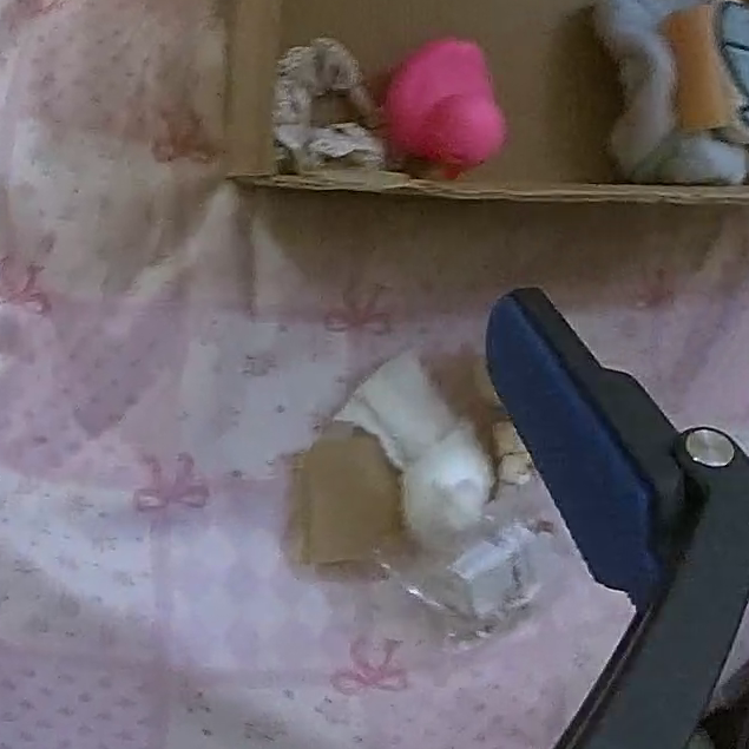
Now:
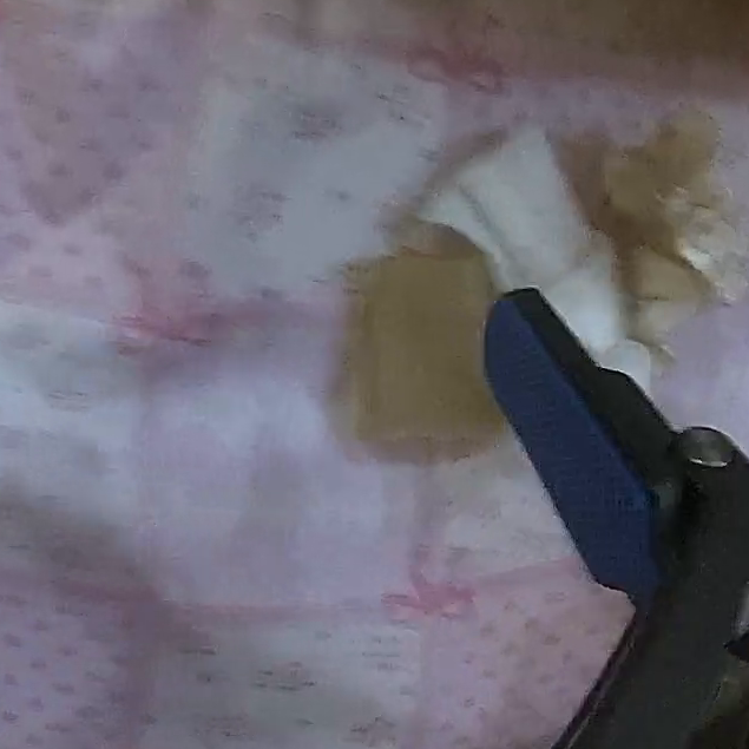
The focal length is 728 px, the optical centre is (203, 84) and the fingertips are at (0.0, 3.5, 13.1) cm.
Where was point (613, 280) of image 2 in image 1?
[477, 444]
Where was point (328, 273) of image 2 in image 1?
[275, 458]
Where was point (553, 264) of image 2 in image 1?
[427, 442]
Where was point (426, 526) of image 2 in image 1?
[362, 624]
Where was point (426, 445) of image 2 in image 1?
[355, 568]
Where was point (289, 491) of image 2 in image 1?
[258, 600]
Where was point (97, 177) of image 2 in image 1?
[120, 404]
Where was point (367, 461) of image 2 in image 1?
[312, 580]
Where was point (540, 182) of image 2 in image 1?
[416, 390]
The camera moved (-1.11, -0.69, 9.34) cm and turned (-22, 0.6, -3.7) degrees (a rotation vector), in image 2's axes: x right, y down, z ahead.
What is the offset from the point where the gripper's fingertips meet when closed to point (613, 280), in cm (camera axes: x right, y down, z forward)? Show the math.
Match in image 1: (477, 444)
Lens distortion: too large to triangulate
Depth ≈ 14.3 cm
Right of the camera ≈ 9.4 cm
Down from the camera ≈ 4.5 cm
Offset = (right, down, depth) - fingertips = (9.4, 4.5, 14.3) - (0.0, 3.5, 13.1) = (9.4, 1.0, 1.2) cm
Is that point where the fingertips would close? no
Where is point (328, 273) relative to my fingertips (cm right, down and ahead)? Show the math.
Match in image 1: (275, 458)
Lens distortion: too large to triangulate
Depth ≈ 15.3 cm
Right of the camera = (x - centre x) * depth / focal length = (328 - 203) * 15.3 / 728 = 2.6 cm
Down from the camera = (y - centre y) * depth / focal length = (273 - 84) * 15.3 / 728 = 4.0 cm
Offset = (right, down, depth) - fingertips = (2.6, 4.0, 15.3) - (0.0, 3.5, 13.1) = (2.6, 0.5, 2.2) cm
Is that point where the fingertips would close? no
